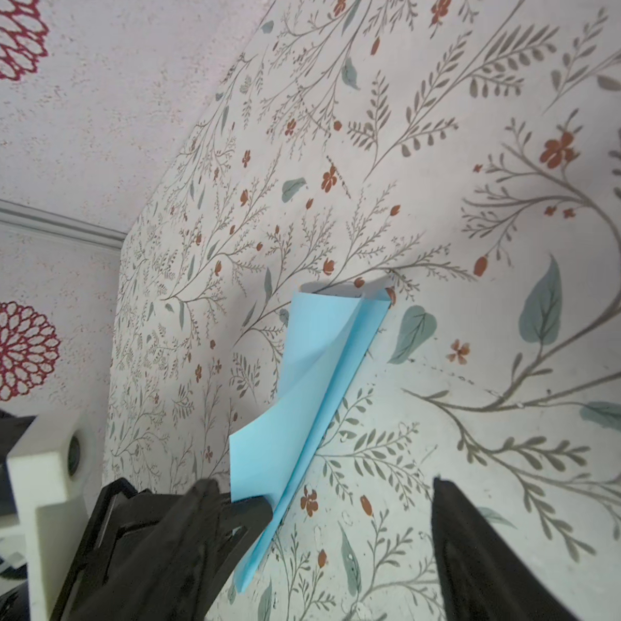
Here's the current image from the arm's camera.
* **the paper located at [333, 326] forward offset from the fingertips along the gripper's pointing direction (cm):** 11.8
